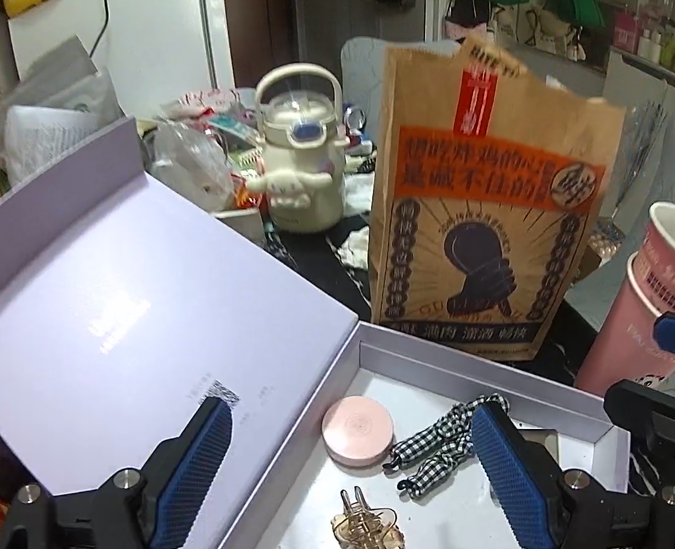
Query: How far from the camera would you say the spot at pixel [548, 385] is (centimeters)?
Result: It's about 22.4 centimeters away.
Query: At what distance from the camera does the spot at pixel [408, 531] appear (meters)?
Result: That's 0.203 meters.
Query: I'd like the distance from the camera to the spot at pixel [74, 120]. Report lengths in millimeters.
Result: Maybe 309 millimeters.
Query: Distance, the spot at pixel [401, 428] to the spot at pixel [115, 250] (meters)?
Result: approx 0.250 meters
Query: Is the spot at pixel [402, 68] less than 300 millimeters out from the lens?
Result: Yes.
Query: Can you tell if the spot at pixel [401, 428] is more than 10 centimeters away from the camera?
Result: Yes.
